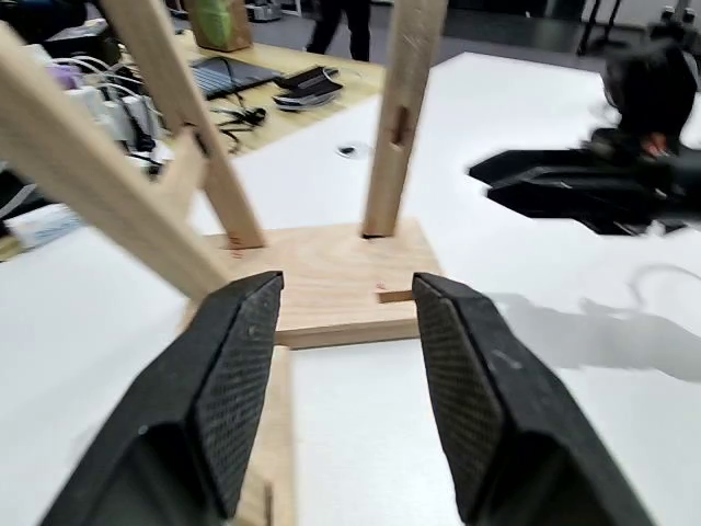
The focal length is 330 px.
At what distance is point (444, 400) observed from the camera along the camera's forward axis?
0.239ft

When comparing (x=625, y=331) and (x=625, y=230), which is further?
(x=625, y=331)

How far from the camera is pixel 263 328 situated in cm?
8.2

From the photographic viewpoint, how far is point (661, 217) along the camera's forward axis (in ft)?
0.684

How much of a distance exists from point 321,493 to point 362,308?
0.433 ft

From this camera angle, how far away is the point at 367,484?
210 mm

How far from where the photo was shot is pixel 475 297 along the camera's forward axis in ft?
0.242

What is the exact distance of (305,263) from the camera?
1.048ft

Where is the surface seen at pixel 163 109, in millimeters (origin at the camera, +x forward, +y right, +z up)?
(228, -127, 111)

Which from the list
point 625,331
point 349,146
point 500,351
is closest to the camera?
point 500,351

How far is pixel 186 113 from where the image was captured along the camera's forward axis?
0.231 meters

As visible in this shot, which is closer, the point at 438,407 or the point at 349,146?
the point at 438,407

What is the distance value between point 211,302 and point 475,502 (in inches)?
2.53

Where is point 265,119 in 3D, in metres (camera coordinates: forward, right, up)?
(0.669, -0.167, 0.305)

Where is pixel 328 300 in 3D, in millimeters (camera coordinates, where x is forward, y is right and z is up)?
(286, -18, -25)

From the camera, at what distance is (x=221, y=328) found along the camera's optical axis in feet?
0.214

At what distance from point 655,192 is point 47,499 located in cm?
42.7

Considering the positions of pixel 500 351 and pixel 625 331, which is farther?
pixel 625 331

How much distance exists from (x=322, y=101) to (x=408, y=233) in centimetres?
52.1

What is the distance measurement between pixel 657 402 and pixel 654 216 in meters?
0.138

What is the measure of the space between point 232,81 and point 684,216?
35.26 inches

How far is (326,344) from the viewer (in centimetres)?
27.9

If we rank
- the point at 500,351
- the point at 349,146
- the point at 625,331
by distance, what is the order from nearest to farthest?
the point at 500,351 < the point at 625,331 < the point at 349,146
